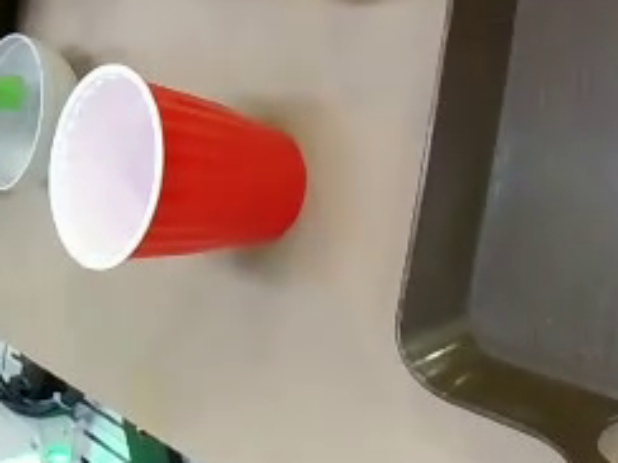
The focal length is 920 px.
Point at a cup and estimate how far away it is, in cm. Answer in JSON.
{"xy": [160, 173], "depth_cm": 39.8}
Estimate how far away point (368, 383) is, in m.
0.44
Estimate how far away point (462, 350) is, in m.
0.39
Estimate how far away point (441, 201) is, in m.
0.38
